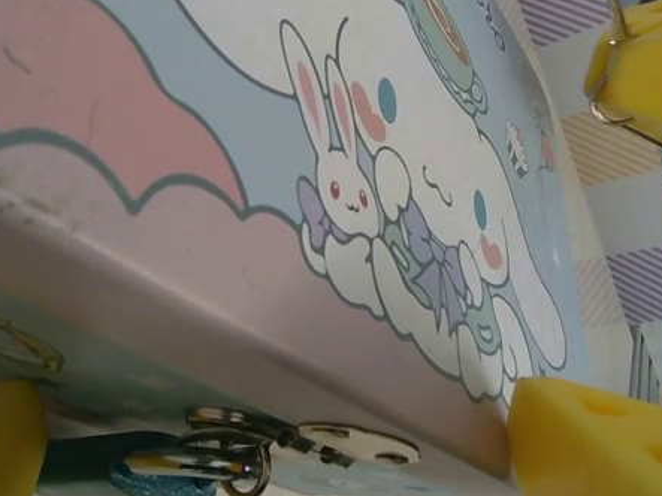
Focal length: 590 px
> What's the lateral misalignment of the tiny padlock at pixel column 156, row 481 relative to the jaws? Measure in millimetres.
18 millimetres left
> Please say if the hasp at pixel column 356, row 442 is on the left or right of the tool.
right
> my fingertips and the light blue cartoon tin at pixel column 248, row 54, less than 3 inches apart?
yes
